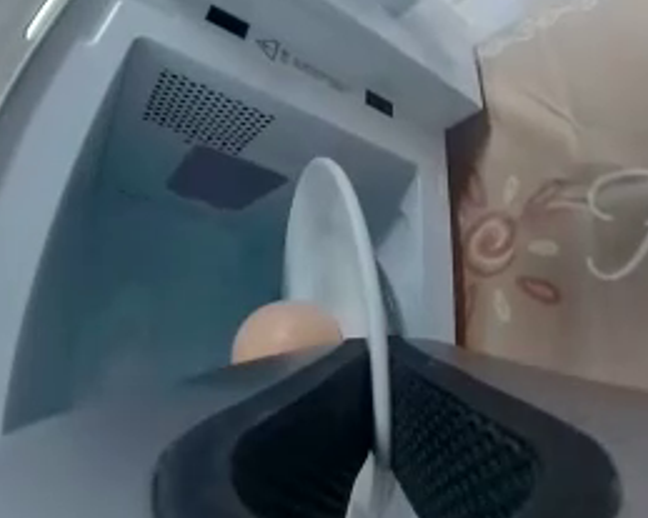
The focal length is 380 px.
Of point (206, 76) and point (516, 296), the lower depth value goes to point (206, 76).
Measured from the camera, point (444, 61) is 20.2 centimetres away.
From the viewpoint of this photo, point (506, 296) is 20.3 centimetres away.
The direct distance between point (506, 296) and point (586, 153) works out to 9.1 centimetres.
